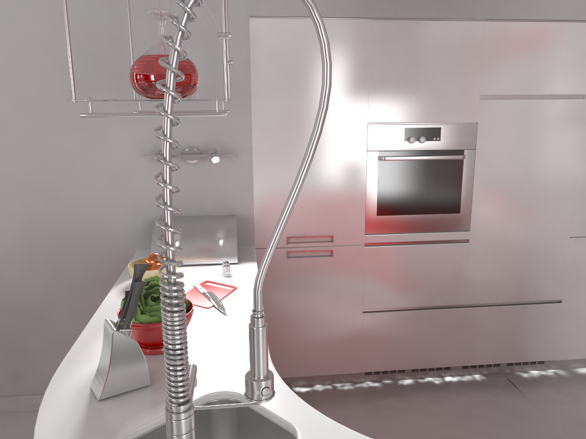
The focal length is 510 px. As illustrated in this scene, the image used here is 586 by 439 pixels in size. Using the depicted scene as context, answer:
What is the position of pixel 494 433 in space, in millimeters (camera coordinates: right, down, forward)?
(1010, 1073, 2540)

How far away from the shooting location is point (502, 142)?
8.98ft

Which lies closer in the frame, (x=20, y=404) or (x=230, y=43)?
(x=230, y=43)

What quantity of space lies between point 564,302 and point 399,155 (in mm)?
1364

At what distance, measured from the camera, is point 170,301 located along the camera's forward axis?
2.25 ft

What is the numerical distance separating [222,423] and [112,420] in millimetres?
285

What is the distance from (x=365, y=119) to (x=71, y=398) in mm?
1901

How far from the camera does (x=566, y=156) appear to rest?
110 inches

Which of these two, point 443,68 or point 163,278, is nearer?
point 163,278

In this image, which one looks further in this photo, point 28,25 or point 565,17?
point 565,17

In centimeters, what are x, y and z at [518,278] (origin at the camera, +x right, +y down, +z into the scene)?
(130, 34, 293)

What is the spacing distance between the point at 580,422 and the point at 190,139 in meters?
2.47

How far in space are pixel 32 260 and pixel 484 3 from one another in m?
2.65

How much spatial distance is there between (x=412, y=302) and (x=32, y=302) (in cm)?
205

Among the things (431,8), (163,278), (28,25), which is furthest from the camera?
(431,8)

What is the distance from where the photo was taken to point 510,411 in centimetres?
272

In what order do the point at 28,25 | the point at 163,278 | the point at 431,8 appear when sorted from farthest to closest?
the point at 431,8 > the point at 28,25 > the point at 163,278

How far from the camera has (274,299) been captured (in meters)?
2.79

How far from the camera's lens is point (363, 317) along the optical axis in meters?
2.87

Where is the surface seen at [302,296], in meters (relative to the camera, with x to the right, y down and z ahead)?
(0.05, 0.43, 2.80)

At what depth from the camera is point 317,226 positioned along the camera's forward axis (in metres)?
2.73

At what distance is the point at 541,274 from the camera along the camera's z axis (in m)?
2.94

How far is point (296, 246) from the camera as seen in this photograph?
2736 millimetres
